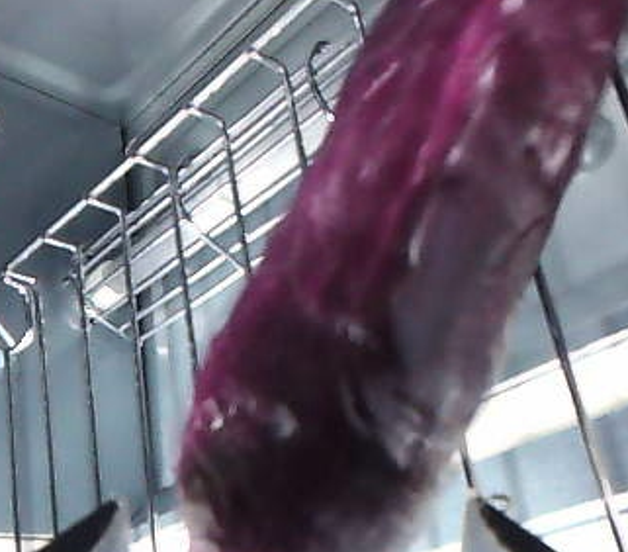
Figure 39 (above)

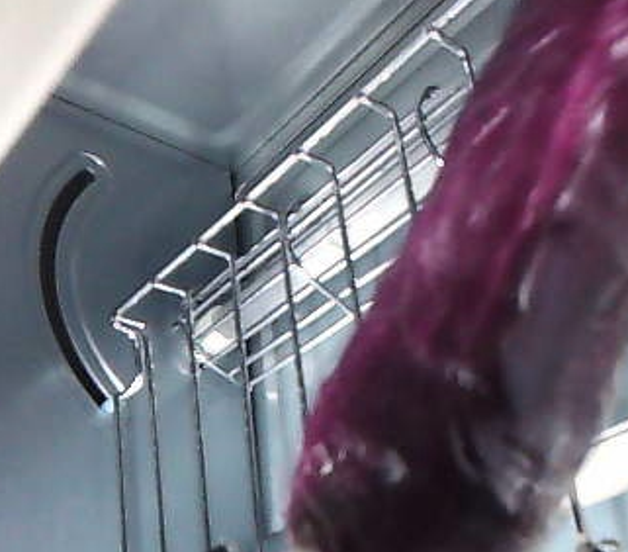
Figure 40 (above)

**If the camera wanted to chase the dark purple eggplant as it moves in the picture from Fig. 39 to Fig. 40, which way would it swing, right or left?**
right

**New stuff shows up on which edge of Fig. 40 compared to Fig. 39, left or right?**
left

